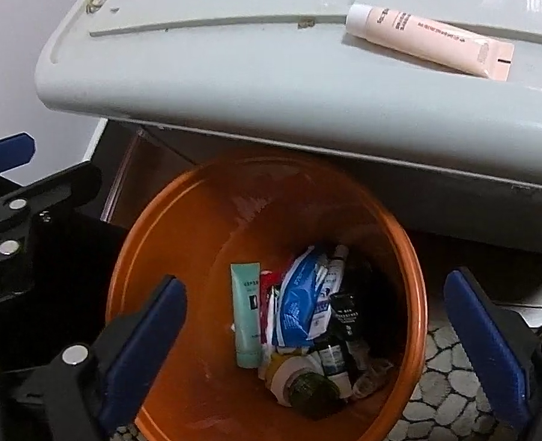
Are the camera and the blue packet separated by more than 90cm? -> no
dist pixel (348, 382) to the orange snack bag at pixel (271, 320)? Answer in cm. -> I can't see the orange snack bag here.
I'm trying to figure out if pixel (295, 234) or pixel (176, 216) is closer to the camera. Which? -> Pixel (176, 216), I think.
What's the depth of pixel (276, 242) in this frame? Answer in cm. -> The camera is 40.1cm from pixel (276, 242).
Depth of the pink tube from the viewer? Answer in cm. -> About 13.3cm.
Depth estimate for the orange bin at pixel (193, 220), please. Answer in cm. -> It's about 32.3cm away.
